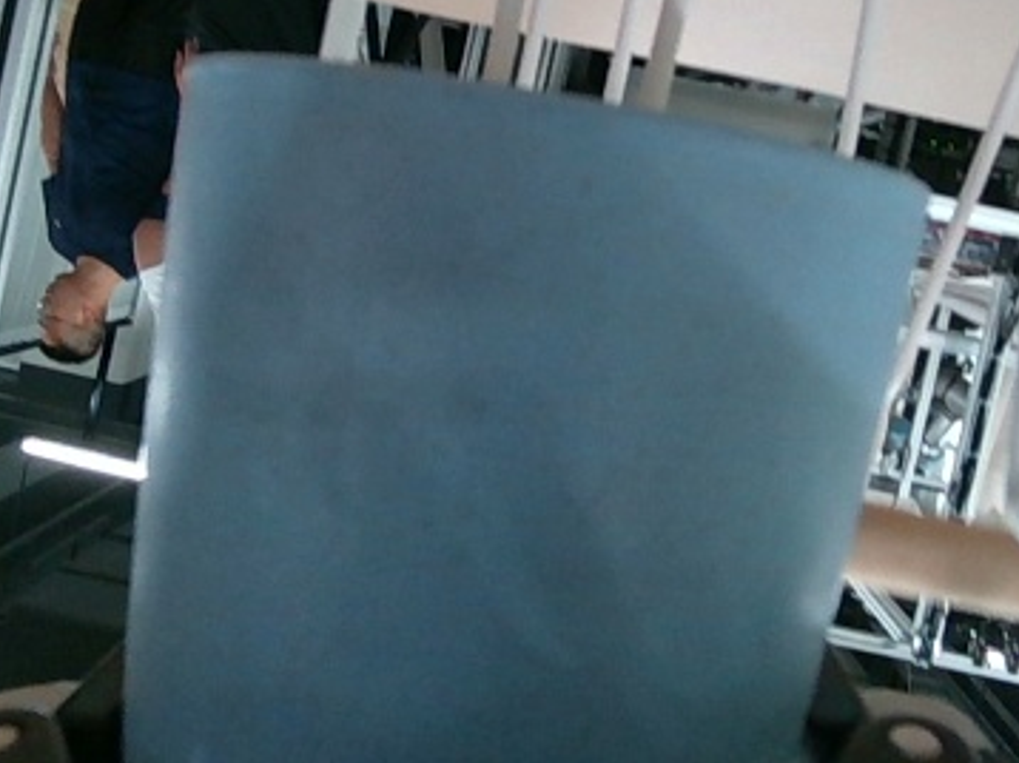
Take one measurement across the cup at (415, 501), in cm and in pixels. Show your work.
Actual span ~ 6.7 cm
Edge pixels: (147, 470), (846, 553)
Span in the image = sqrt((846 - 147)**2 + (553 - 470)**2) = 704 px
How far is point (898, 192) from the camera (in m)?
0.102
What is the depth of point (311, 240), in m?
0.091
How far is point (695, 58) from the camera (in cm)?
81.2
